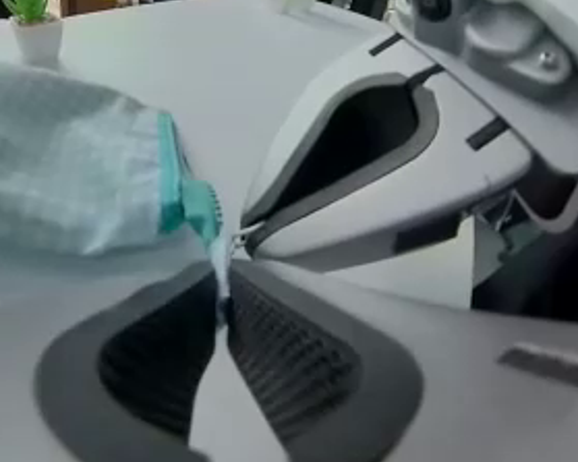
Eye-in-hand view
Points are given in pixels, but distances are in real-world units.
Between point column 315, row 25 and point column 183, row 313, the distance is 0.677 m.
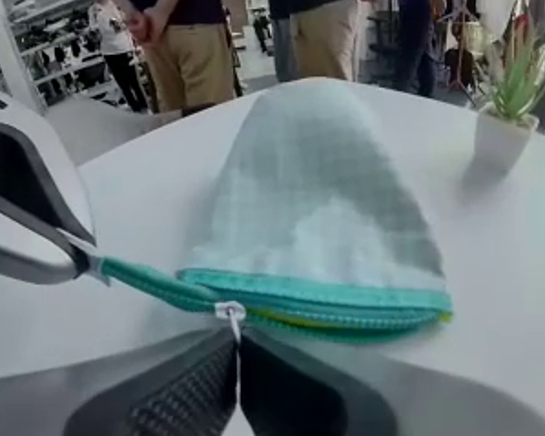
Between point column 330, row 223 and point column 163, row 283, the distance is 0.092 m.
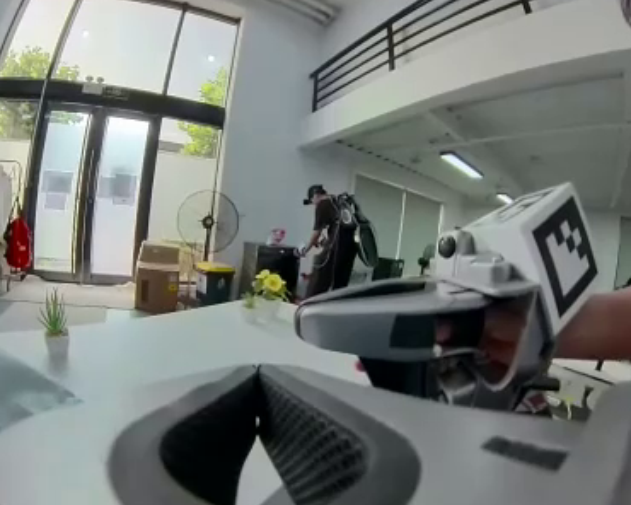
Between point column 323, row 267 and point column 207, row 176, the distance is 1.980 m.
